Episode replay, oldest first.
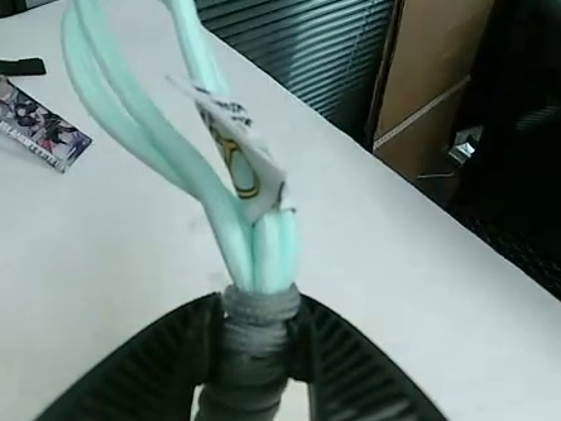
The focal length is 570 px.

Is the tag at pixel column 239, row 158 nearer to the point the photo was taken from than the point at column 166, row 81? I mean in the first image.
Yes

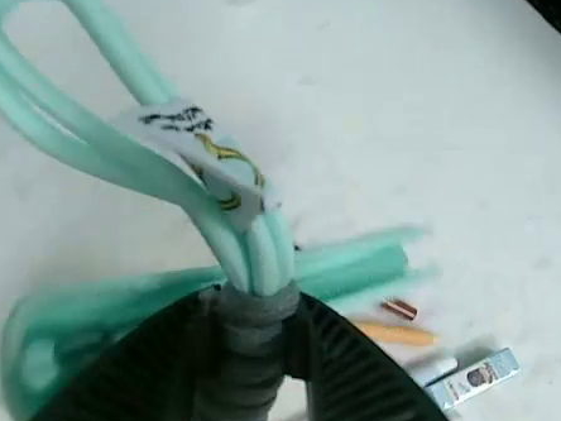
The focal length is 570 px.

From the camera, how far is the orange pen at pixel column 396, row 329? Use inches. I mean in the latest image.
13.9

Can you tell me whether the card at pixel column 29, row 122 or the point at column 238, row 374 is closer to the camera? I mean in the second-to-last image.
point at column 238, row 374

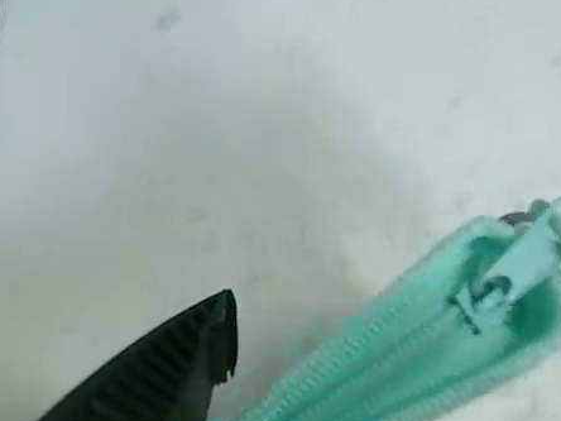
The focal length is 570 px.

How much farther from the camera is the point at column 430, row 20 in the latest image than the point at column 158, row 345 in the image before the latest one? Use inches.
8.8

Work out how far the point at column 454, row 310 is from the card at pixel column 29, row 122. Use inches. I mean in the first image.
15.9

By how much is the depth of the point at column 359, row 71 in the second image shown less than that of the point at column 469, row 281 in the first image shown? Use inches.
3.7

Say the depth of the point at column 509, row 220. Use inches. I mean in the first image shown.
27.7

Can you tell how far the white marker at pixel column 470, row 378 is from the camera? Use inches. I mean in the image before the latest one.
13.5

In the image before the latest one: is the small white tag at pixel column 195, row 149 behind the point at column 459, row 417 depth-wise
No

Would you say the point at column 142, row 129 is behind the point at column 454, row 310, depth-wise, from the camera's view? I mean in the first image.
No

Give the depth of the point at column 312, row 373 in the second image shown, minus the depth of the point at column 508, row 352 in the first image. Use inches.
-14.2

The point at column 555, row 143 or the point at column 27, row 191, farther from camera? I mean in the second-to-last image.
point at column 555, row 143

